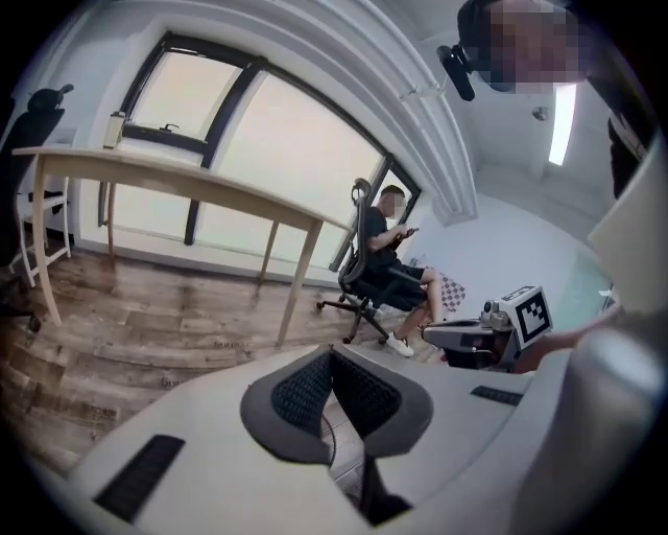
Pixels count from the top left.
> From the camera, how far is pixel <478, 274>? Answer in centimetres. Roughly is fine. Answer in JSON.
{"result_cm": 202}
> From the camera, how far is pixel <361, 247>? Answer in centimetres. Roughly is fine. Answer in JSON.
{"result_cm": 103}
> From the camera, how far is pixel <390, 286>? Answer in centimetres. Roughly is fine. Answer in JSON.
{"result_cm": 101}
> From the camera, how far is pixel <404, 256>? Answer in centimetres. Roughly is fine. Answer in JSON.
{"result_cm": 233}
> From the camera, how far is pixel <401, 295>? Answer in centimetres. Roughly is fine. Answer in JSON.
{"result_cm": 105}
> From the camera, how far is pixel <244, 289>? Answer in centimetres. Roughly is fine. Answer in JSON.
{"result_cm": 110}
